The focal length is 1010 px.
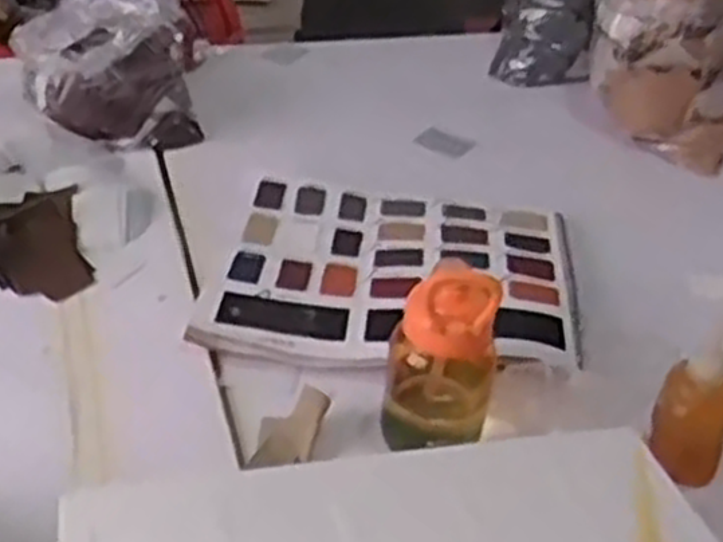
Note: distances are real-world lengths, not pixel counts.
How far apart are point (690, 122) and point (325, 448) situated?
0.70 m

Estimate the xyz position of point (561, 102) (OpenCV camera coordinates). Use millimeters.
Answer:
(291, -245, 1449)

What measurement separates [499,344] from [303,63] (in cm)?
70.3

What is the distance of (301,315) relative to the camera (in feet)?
3.23

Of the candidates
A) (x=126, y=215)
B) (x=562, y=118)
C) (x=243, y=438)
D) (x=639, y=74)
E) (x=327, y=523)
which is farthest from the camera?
(x=562, y=118)

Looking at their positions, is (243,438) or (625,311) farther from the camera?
(625,311)

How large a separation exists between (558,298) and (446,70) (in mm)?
599

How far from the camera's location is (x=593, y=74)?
1423 millimetres

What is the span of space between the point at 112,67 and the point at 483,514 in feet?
2.37

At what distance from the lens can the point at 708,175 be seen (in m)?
1.32

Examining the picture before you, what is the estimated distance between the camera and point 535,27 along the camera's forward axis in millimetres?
1473

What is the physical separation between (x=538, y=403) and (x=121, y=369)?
14.60 inches

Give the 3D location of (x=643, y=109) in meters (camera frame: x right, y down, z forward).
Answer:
(0.370, -0.213, 1.309)

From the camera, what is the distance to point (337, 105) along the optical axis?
1495mm

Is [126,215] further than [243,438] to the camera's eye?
Yes

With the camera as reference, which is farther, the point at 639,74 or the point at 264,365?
the point at 639,74

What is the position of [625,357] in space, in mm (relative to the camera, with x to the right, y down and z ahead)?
(258, 83, 992)

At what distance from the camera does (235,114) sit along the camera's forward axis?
4.870 feet

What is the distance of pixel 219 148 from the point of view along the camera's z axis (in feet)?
4.04

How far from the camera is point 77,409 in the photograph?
2.900 feet

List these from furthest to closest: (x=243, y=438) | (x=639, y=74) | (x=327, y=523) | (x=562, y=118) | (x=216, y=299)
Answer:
(x=562, y=118) → (x=639, y=74) → (x=216, y=299) → (x=243, y=438) → (x=327, y=523)

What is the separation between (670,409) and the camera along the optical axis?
0.84 meters

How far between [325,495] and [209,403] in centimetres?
23.5
